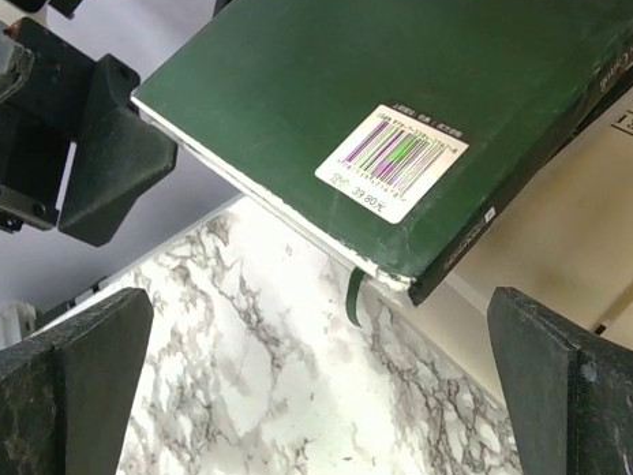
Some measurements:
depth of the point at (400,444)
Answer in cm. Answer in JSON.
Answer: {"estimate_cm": 41.7}
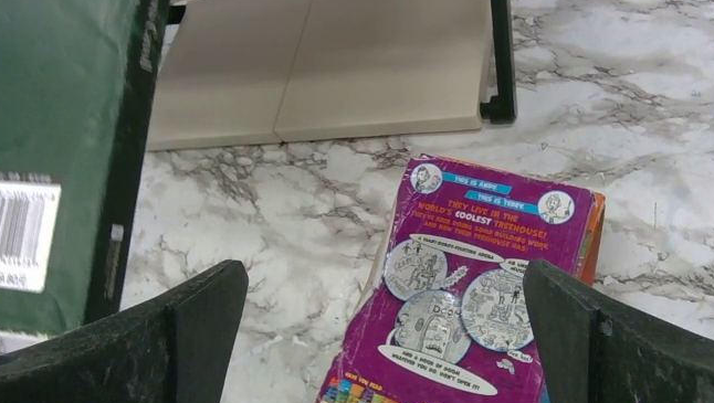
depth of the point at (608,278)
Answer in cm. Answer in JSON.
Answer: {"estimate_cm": 35.0}
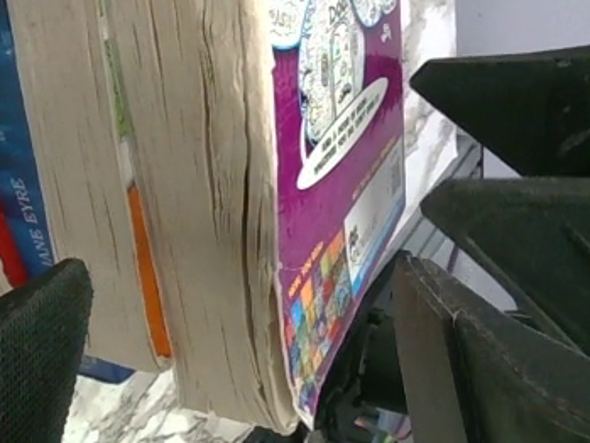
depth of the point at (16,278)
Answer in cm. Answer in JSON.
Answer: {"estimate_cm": 20.5}
